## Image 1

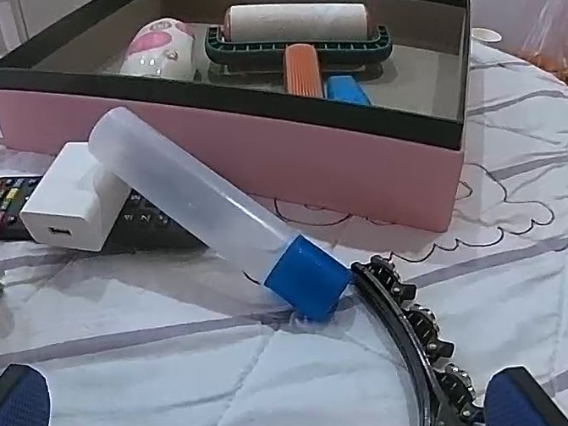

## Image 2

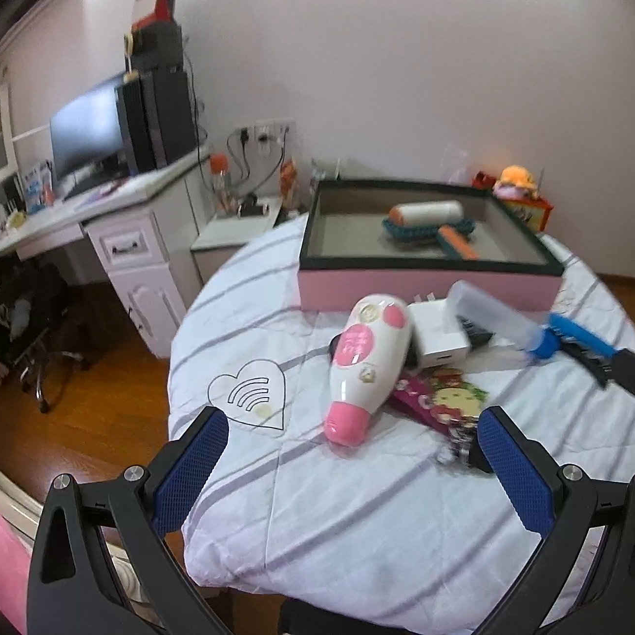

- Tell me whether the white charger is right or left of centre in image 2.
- right
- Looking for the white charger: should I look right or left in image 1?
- left
